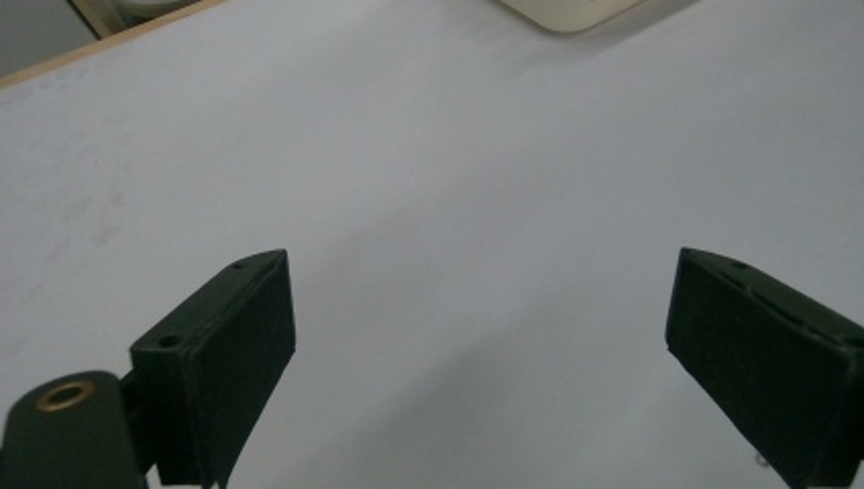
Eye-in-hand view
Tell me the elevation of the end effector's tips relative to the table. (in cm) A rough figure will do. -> I'd estimate 5 centimeters.
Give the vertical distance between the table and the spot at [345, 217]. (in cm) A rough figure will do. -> It's 0 centimeters up.
